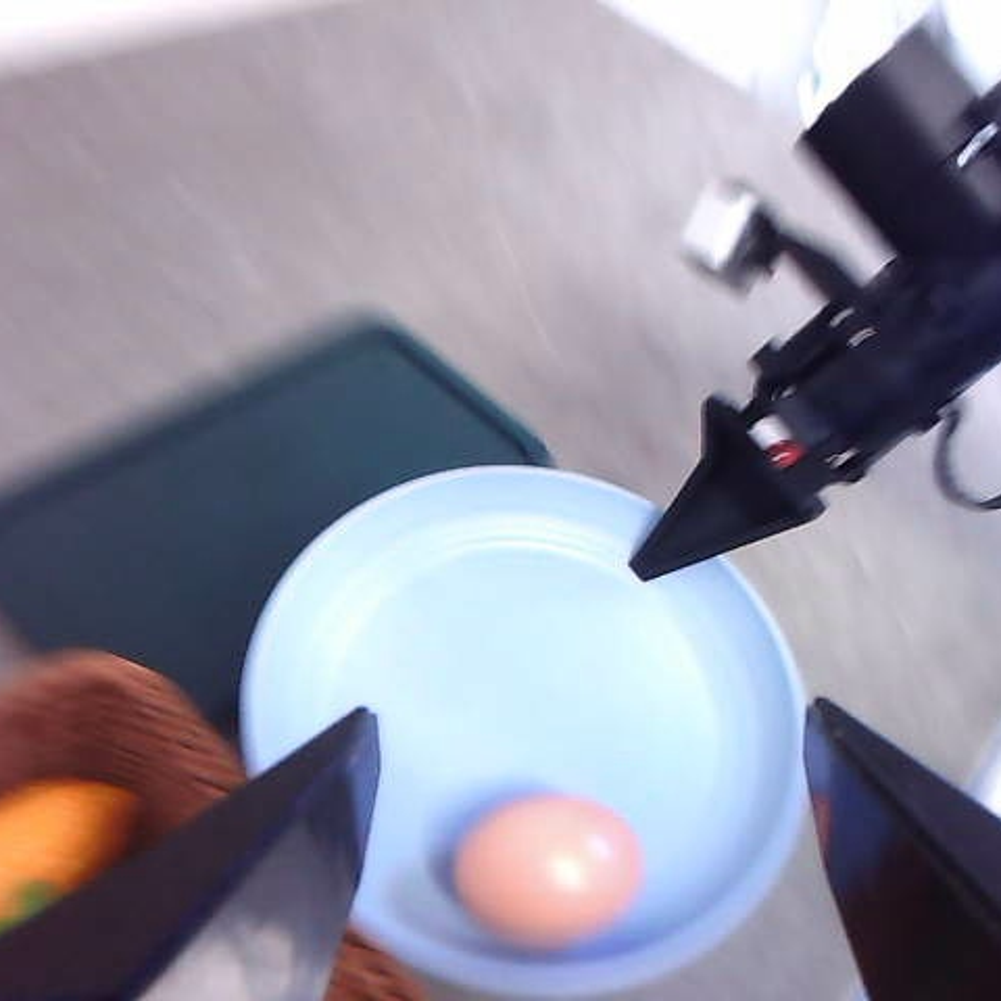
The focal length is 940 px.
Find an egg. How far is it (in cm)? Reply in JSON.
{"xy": [549, 866], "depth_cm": 30.7}
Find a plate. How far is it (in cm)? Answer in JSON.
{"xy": [470, 605], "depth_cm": 38.3}
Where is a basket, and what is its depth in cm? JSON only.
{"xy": [86, 714], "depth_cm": 35.5}
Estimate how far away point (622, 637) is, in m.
0.392
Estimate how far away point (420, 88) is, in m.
0.797
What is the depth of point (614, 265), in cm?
70.6
